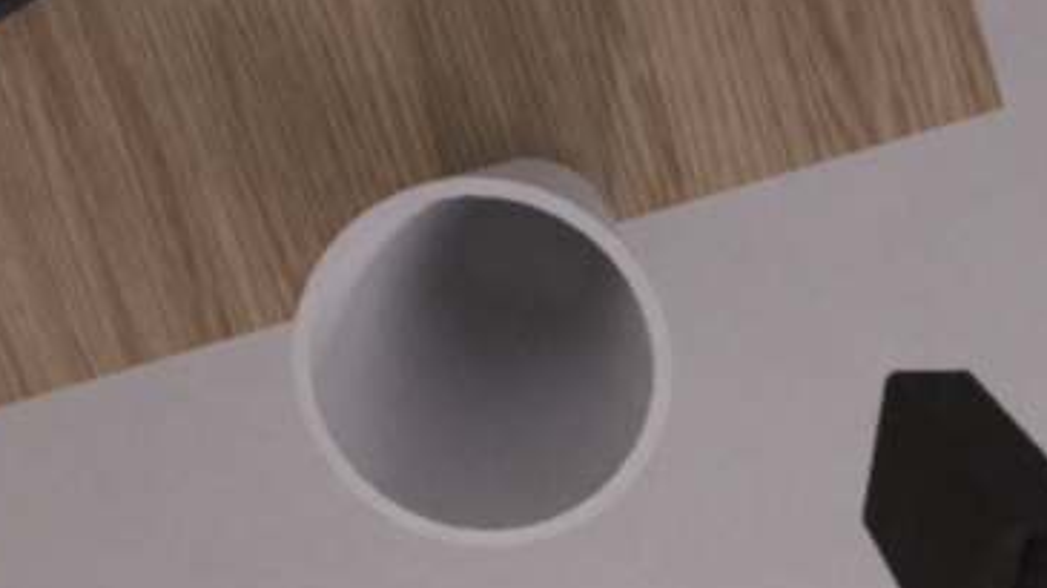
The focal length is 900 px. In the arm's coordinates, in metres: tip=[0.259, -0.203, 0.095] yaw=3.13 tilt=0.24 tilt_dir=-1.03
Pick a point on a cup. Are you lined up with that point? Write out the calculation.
Cup: at (486, 357)
Where the gripper would land: (533, 195)
Error right in the picture ≈ -0.009 m
Error up in the picture ≈ -0.036 m
Picture right, in the arm's axes = (cos(yaw), sin(yaw)) = (cos(3.13), sin(3.13)) = (-1.000, 0.012)
Picture up, in the arm's axes = (-sin(yaw), cos(yaw)) = (-0.012, -1.000)
Move = error right × picture right + error up × picture up = -0.009 × (-1.000, 0.012) + (-0.036) × (-0.012, -1.000) = (0.009, 0.036) m
New position = tip + move = (0.259, -0.203) + (0.009, 0.036) = (0.268, -0.167) m
Length of the move = √(0.009² + 0.036²) = 0.037 m
Lined up (within 0.02 m)? 0.037 ≥ 0.02, so no
